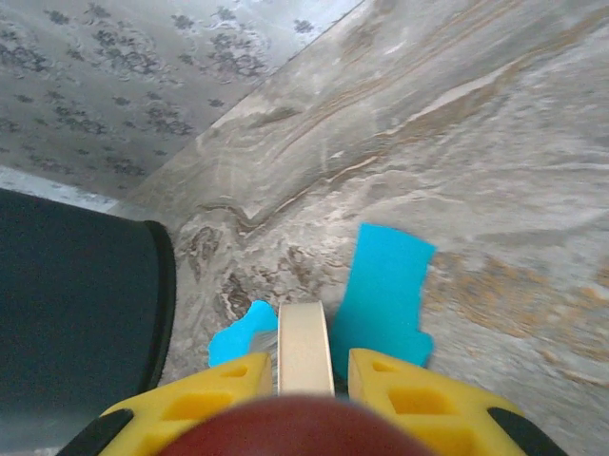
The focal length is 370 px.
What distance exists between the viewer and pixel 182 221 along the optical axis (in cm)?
36.9

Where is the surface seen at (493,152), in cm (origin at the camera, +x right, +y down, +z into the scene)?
(8.2, -3.3, 16.1)

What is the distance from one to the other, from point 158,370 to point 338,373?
0.200 metres

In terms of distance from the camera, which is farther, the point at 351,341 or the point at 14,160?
the point at 14,160

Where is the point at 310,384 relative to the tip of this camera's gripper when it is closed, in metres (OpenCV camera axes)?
(0.001, 0.027, 0.054)

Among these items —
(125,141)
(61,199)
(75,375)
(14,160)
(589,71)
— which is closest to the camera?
(589,71)

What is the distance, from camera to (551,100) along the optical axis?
149 millimetres

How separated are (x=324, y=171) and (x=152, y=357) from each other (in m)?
0.222

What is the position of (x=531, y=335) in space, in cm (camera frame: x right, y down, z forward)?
(8.2, 3.9, 13.4)

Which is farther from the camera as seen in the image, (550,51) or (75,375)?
(75,375)

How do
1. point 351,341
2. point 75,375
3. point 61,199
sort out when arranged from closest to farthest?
point 351,341
point 75,375
point 61,199

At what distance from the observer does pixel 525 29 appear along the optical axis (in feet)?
0.538

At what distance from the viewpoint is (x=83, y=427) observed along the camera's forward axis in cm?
30.6

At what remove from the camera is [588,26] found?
0.479 ft

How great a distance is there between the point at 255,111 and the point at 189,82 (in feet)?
0.209

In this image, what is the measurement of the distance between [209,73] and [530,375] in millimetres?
304

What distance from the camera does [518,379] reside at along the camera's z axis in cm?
13.3

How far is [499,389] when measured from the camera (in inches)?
5.38

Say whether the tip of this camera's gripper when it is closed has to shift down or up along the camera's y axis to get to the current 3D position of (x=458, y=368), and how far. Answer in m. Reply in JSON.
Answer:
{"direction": "down", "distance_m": 0.021}

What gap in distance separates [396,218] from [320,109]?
0.352 ft

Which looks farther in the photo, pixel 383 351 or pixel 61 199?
pixel 61 199

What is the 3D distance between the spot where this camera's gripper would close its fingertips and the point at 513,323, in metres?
0.090

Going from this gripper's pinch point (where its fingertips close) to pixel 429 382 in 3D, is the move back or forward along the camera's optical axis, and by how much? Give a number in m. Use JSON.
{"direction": "back", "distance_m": 0.021}

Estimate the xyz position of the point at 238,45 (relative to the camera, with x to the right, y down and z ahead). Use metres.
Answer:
(-0.052, -0.142, 0.286)

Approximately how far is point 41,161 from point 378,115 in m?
0.418

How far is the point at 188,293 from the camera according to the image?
32.4 cm

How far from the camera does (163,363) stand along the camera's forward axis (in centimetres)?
32.0
